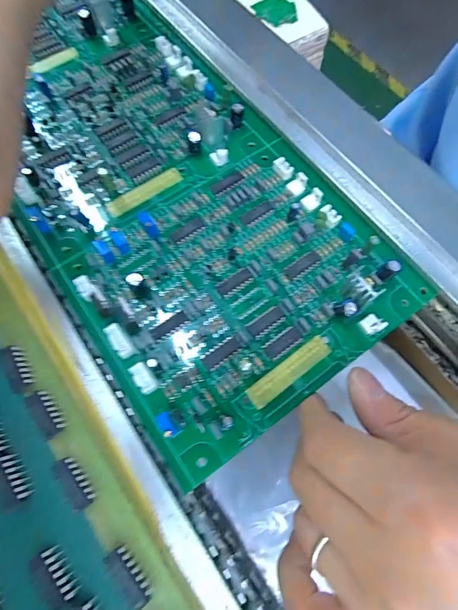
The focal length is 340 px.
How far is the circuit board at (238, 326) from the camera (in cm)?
16.6
